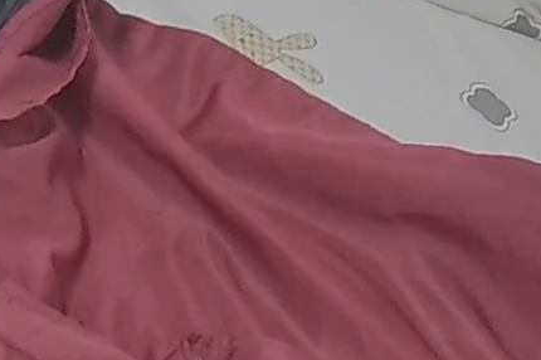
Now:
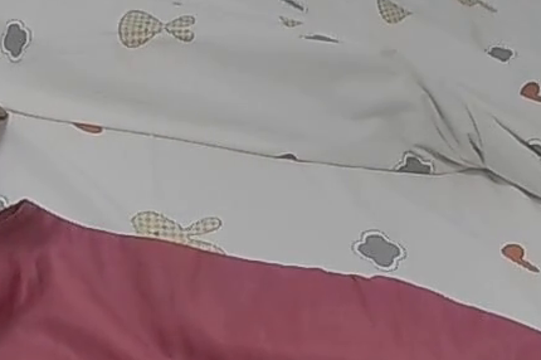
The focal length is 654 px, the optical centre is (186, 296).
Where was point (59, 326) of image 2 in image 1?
[128, 124]
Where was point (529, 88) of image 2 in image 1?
out of view
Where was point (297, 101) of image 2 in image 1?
out of view
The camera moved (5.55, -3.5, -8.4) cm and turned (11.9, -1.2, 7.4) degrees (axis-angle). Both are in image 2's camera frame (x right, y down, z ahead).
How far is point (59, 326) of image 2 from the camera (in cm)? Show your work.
Same point in image 1: (128, 124)
Lens distortion: small
With the camera's turn undone = (128, 124) rotated by (-11.9, 1.2, -7.4) degrees = (131, 271)
Shift in x = 131 - 59 = 72 px
Pixels from centre = 131 - 186 = -55 px
Depth = (focal length × move right - pixels from centre × move ahead) / shift = (654 × 5.55 - (-55) × (-8.4)) / 72 = (3629.7 - 462) / 72 = 3167.7 / 72 = 44.0 cm
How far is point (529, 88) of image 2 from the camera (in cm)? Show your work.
Same point in image 1: out of view, so can't triangulate
Estimated depth ≈ 74.6 cm
